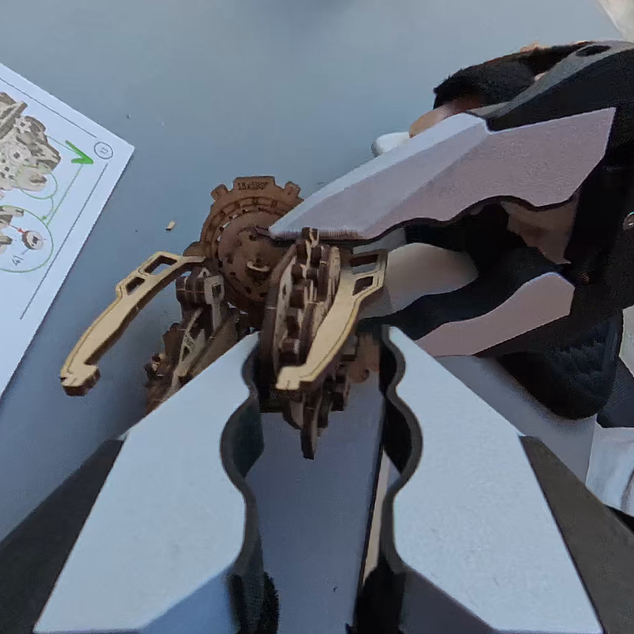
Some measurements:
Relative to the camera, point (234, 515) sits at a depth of 76 mm.
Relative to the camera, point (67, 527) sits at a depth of 75 mm.
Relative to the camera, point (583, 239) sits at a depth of 182 mm.
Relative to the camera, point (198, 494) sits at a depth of 80 mm.
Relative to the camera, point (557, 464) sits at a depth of 84 mm.
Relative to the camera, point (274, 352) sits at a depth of 117 mm.
